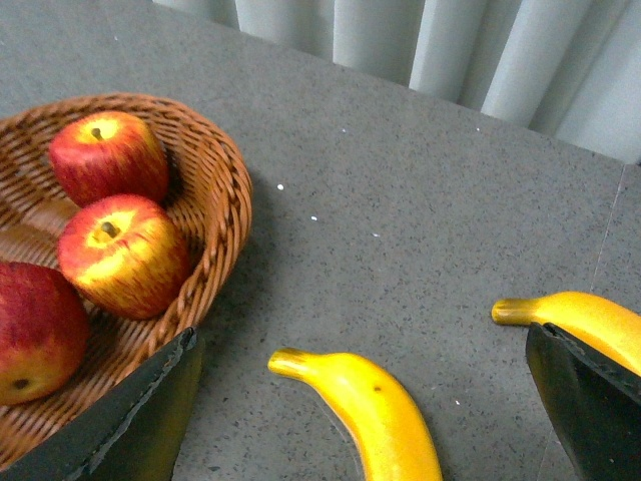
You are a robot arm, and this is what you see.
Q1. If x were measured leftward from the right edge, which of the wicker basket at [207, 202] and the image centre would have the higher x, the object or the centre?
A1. The object.

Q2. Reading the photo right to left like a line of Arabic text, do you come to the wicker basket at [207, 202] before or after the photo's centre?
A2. After.

